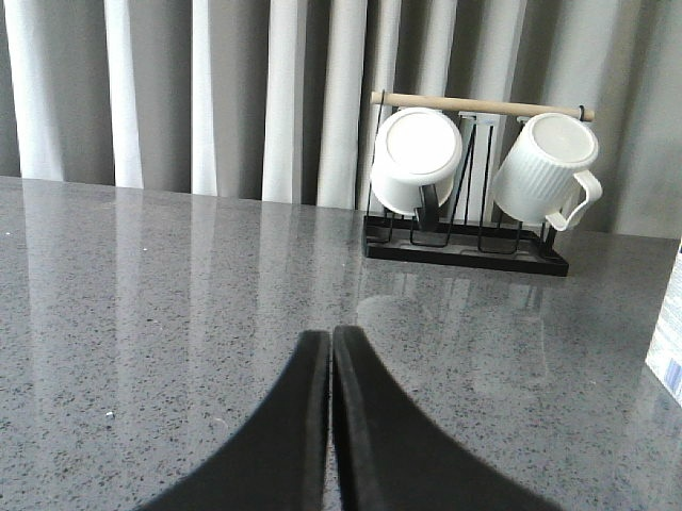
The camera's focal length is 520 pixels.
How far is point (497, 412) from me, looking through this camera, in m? Around 0.327m.
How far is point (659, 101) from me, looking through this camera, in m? Around 0.721m.
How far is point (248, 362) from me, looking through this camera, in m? Around 0.357m.
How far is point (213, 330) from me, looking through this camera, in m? Around 0.395m.
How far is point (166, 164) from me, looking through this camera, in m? Around 0.787m.
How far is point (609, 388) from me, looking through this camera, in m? Around 0.366m.
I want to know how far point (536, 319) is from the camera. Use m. Around 0.463m.
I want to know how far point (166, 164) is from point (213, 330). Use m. Around 0.461m.
